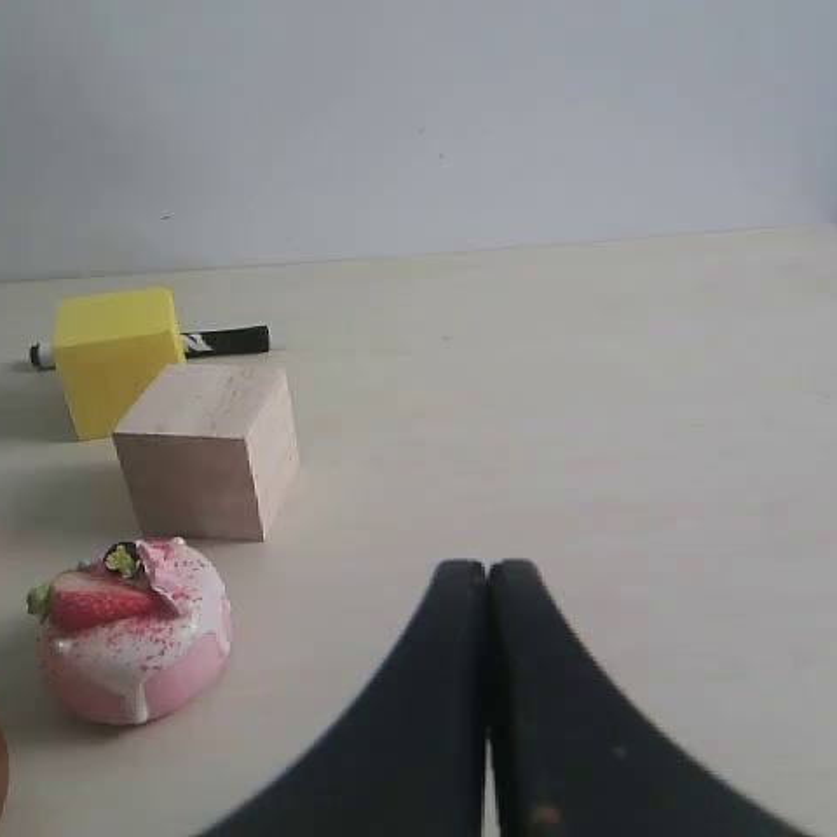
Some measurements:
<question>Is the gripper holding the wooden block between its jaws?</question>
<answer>No, it is not.</answer>
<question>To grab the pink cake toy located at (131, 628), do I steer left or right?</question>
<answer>Left.</answer>
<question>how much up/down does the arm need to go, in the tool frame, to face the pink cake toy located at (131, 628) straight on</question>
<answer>11.1 cm down.</answer>
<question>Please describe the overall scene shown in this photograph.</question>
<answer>The photograph shows a pale, wood-toned surface in front of a plain, light-coloured wall, with the dark jaws of a gripper reaching in from the bottom edge. On the left are a yellow block, a plain wooden block, a black and white cylindrical object and a pink cake-like item topped with a strawberry. The right side of the surface is largely empty.</answer>
